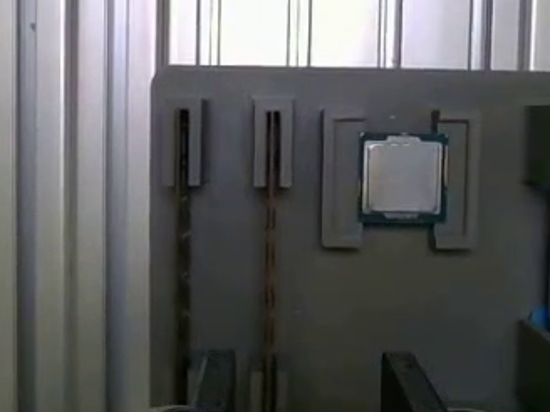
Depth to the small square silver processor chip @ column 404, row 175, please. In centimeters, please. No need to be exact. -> 27 cm
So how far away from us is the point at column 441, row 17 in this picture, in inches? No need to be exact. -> 11 in
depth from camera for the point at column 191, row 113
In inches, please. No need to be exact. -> 10 in
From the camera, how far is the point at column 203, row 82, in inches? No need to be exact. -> 11 in
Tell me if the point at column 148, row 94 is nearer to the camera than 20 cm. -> No
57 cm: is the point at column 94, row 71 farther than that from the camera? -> No
